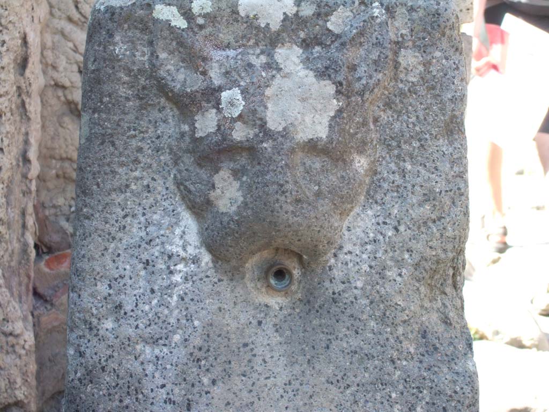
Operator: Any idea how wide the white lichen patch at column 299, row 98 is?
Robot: 0.09 m
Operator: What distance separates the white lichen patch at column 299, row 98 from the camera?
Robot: 1.48 m
